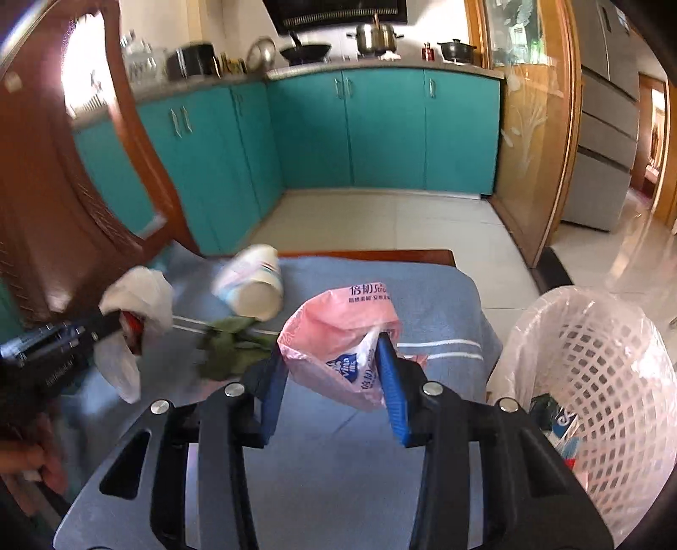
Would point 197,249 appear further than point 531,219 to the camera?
No

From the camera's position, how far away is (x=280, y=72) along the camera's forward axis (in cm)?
107.1

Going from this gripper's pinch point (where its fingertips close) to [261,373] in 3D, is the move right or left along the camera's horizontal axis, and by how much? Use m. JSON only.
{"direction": "left", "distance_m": 0.027}

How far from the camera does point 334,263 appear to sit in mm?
325

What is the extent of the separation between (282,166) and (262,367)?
5.118 ft

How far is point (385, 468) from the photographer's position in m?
0.15

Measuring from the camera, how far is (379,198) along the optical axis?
4.747ft

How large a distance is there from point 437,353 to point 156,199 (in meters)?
0.43

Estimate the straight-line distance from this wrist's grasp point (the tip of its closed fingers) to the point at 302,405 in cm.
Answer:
10.6

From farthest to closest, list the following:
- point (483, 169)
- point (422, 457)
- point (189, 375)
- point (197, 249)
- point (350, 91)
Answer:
point (483, 169) > point (350, 91) > point (197, 249) > point (189, 375) > point (422, 457)

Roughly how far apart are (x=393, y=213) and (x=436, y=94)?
699mm

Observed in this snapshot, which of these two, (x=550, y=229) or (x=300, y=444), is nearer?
(x=300, y=444)

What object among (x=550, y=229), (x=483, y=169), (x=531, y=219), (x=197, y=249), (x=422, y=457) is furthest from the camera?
(x=483, y=169)

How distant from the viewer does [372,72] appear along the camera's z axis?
40.08 inches

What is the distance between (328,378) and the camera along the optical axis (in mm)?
104

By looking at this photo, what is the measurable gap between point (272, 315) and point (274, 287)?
0.03 metres

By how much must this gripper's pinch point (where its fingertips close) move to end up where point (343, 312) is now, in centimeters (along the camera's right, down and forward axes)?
(0.3, -1.8, 0.2)

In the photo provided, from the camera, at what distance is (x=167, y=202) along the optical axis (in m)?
0.33

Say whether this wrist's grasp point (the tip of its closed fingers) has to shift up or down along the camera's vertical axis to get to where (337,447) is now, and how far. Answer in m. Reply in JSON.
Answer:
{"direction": "down", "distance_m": 0.095}

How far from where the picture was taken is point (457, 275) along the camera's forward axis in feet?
0.95

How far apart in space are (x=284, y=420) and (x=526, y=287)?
3.401 ft

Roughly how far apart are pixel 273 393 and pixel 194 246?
0.38m

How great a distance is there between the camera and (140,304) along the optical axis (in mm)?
172

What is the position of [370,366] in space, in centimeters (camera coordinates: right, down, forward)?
(1.6, 4.2, 11.3)

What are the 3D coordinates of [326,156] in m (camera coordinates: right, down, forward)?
(-0.047, -0.673, 1.383)

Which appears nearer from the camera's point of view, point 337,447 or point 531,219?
point 337,447

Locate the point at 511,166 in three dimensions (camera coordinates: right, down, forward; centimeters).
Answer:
(89.6, -55.1, 102.1)
